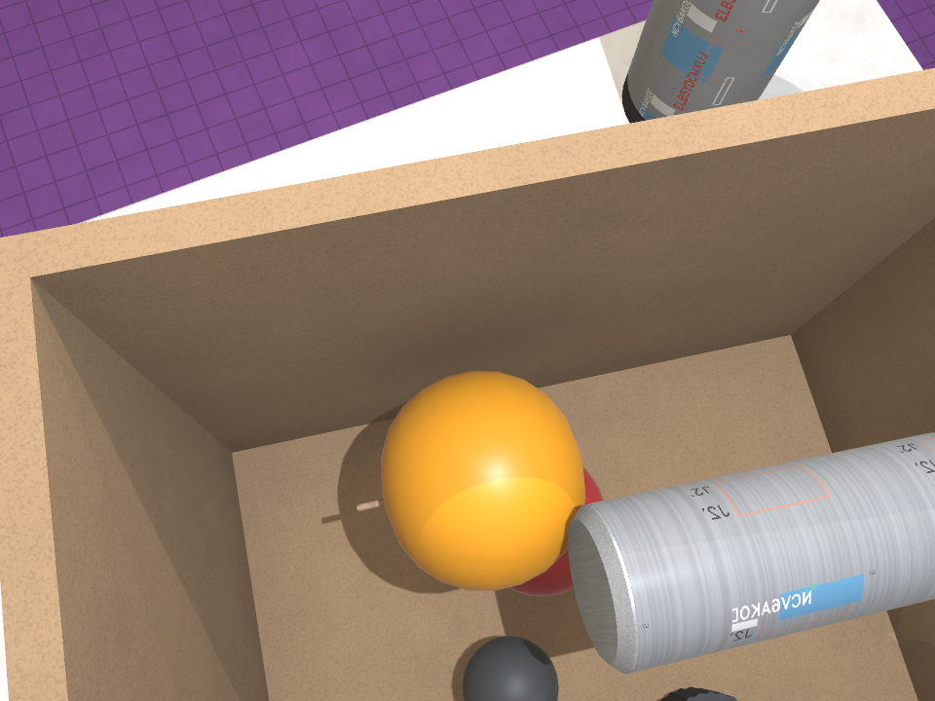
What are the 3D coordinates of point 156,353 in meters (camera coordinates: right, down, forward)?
(-0.095, 0.001, 0.270)

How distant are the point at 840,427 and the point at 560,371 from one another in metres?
0.133

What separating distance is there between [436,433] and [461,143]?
22.5 centimetres

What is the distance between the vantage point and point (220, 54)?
3.885 ft

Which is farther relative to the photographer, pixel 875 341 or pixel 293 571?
pixel 293 571

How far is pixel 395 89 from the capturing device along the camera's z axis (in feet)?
3.867

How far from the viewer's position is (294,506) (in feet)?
1.332

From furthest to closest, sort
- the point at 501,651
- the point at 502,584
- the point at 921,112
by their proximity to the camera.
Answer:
the point at 501,651
the point at 502,584
the point at 921,112

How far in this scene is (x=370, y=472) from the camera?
412mm

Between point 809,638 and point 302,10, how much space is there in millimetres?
1075

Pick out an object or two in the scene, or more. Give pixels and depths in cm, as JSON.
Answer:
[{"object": "ball", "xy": [509, 672], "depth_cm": 35.2}]

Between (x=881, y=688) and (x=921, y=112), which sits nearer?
(x=921, y=112)

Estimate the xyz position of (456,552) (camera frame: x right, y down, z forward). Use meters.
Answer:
(-0.004, 0.065, 0.287)

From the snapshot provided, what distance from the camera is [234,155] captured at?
1140 mm

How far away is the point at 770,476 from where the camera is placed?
28.4 centimetres

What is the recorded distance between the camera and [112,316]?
23.7 centimetres

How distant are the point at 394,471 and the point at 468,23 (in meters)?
1.039

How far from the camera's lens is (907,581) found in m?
0.274
